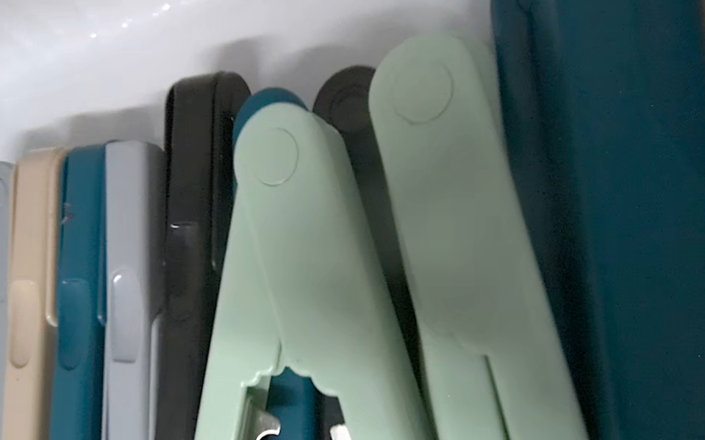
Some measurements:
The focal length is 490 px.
depth of the spot at (118, 40) (metres): 0.224
the spot at (55, 139) distance from lens (metres): 0.237
the spot at (51, 181) vs the spot at (457, 407) farther: spot at (51, 181)
viewer distance to the spot at (240, 157) (metres): 0.155
